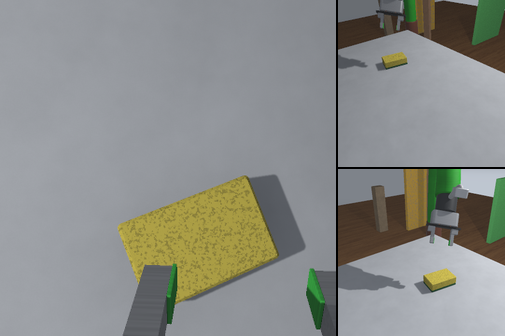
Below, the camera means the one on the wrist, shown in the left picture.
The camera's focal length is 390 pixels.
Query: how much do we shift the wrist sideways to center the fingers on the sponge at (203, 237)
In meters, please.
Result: Left by 0.020 m.
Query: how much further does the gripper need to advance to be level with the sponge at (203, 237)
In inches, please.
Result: Around 3.9 in.
